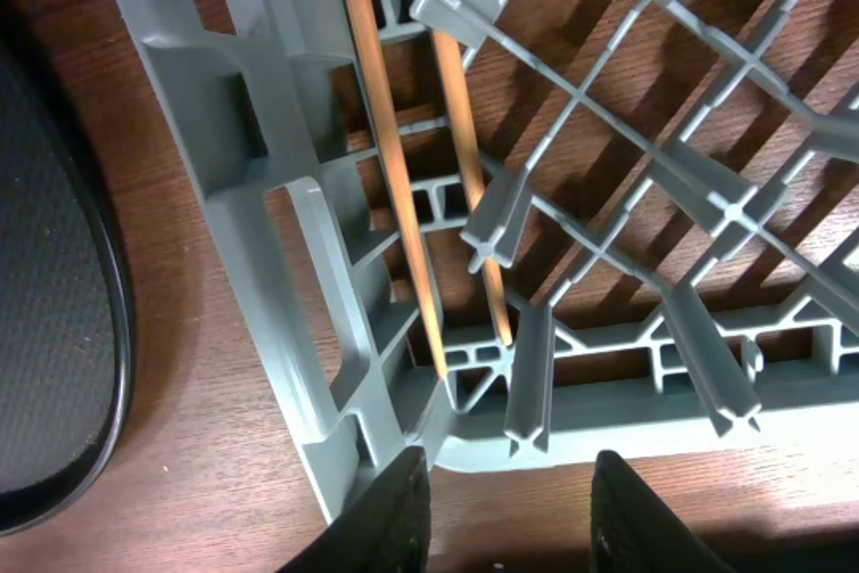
How much farther forward along the tool axis is the square grey dishwasher rack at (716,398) than the fingertips?
3.5 cm.
left or right of the gripper, the square grey dishwasher rack?
Right.
